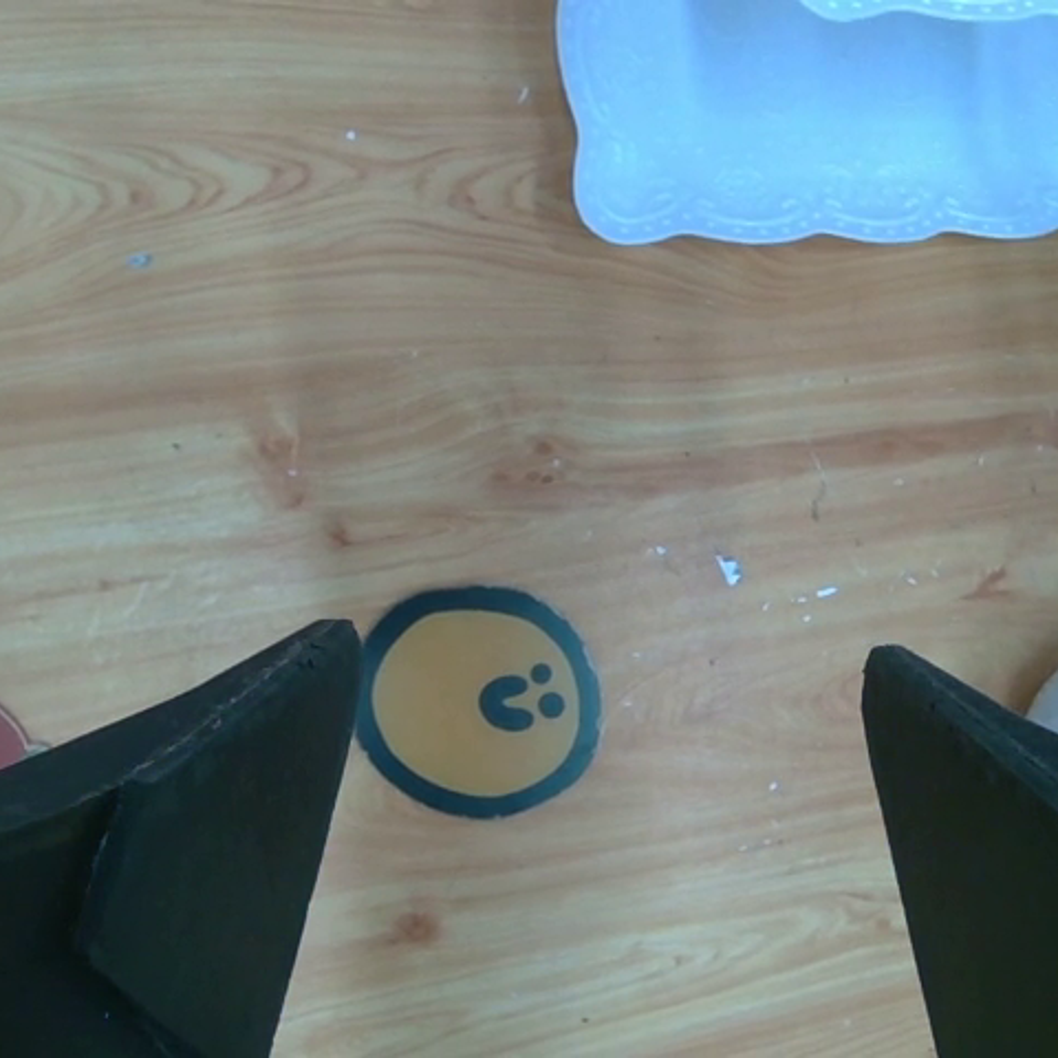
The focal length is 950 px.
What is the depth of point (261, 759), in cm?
10.8
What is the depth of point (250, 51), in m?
0.32
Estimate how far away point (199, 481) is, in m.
0.32
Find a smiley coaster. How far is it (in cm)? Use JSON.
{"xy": [477, 717], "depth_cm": 34.1}
